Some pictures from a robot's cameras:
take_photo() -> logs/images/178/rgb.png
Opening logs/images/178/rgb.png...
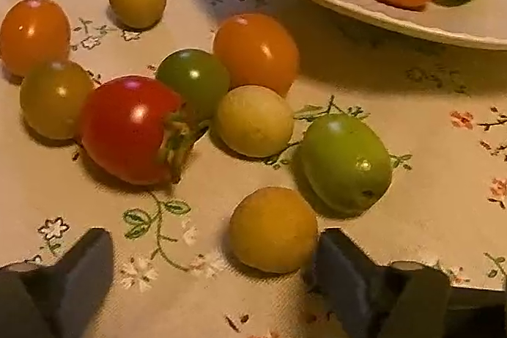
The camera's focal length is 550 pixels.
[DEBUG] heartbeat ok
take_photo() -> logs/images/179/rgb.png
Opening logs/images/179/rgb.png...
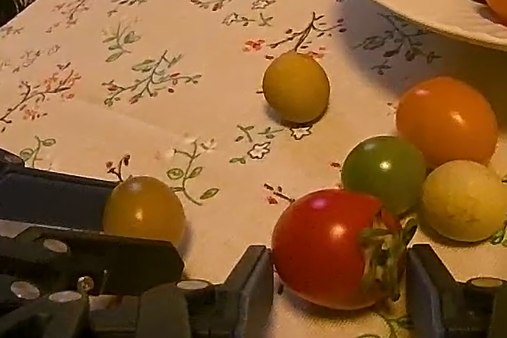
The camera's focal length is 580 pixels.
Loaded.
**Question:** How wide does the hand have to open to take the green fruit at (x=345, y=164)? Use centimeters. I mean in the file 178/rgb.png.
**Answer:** approx. 2.7 centimeters

